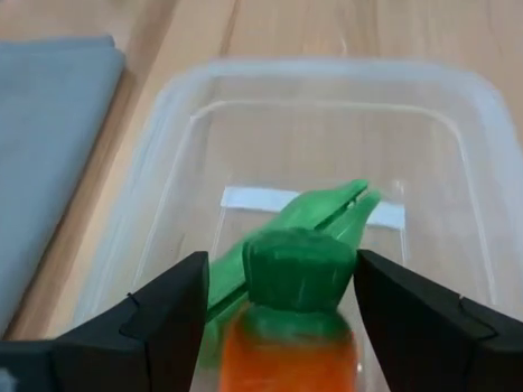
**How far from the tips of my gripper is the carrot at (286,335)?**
0.021 m

